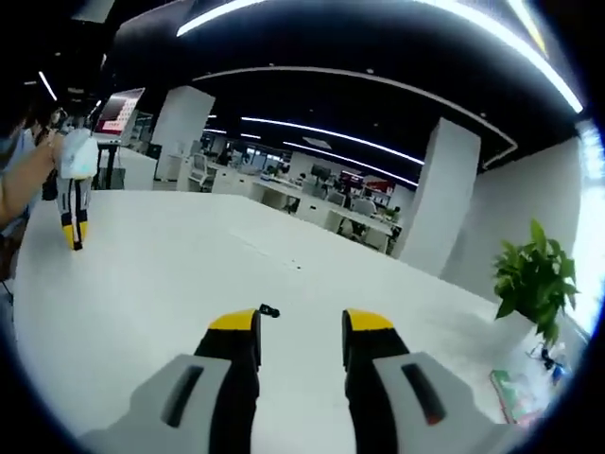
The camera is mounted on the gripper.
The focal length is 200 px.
the tabletop located at (170, 274) depth from viewpoint: 0.9 feet
pixel (453, 154) z-depth: 5.5 feet
depth of pixel (412, 307): 1.5 feet
real distance pixel (453, 154) to the tabletop located at (170, 274): 8.3 feet
d(pixel (412, 307), pixel (388, 150)): 12.1 feet
